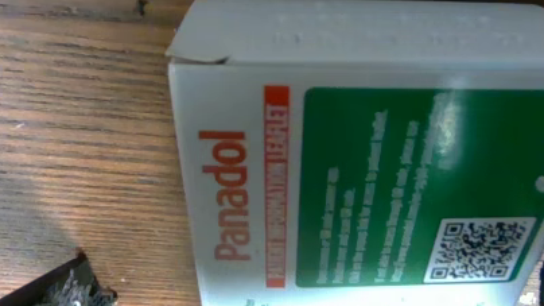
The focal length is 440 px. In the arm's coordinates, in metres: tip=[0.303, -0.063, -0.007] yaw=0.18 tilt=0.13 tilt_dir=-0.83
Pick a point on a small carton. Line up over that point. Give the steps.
Small carton: pixel (389, 121)
Spot straight below the gripper: (298, 267)
Gap right in the picture ≈ 0.009 m
Gap up in the picture ≈ 0.053 m
Picture right, in the arm's axes = (cos(yaw), sin(yaw)) = (cos(0.18), sin(0.18)) = (0.984, 0.179)
Picture up, in the arm's axes = (-sin(yaw), cos(yaw)) = (-0.179, 0.984)
Move = gap right × picture right + gap up × picture up = 0.009 × (0.984, 0.179) + 0.053 × (-0.179, 0.984) = (-0.001, 0.054) m
Goal = tip + move = (0.303, -0.063) + (-0.001, 0.054) = (0.302, -0.009) m
Distance to move = √((-0.001)² + 0.054²) = 0.054 m
Already lined up (within 0.02 m)? 0.054 ≥ 0.02, so no
